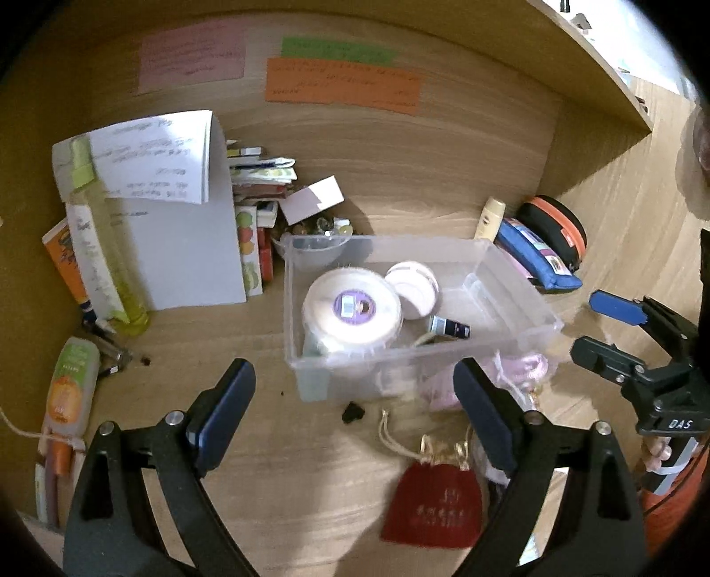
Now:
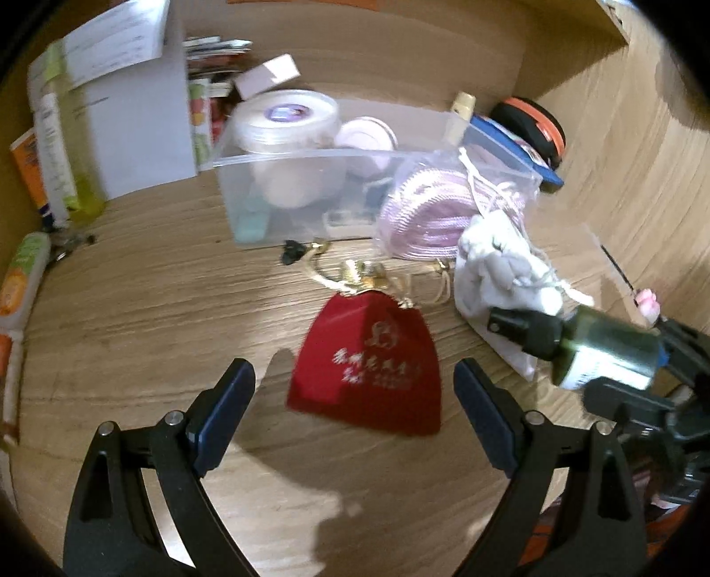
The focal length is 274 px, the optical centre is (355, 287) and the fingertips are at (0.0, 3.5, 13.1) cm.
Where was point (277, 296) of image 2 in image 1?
[343, 452]
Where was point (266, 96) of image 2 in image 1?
[330, 273]
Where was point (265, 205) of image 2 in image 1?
[327, 373]
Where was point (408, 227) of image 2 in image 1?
[449, 405]
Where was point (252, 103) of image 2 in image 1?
[318, 284]
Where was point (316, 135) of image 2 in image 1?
[382, 343]
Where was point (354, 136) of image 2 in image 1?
[400, 287]
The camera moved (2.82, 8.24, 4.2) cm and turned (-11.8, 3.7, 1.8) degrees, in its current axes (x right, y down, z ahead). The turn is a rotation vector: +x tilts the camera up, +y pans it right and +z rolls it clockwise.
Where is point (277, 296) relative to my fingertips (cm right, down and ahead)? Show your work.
In image 1: (343, 452)
Lens distortion: too large to triangulate
Depth ≈ 16.3 cm
Right of the camera ≈ -4.8 cm
Down from the camera ≈ 0.6 cm
Offset = (right, down, depth) - fingertips = (-4.8, 0.6, 16.3) - (0.0, 3.5, 13.1) = (-4.8, -2.9, 3.2) cm
Between the fingers? no
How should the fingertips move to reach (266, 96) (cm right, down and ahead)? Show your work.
In image 1: (330, 273)
Lens distortion: too large to triangulate
Depth ≈ 14.7 cm
Right of the camera ≈ -6.1 cm
Down from the camera ≈ -13.1 cm
Offset = (right, down, depth) - fingertips = (-6.1, -13.1, 14.7) - (0.0, 3.5, 13.1) = (-6.1, -16.6, 1.6) cm
Between the fingers? no
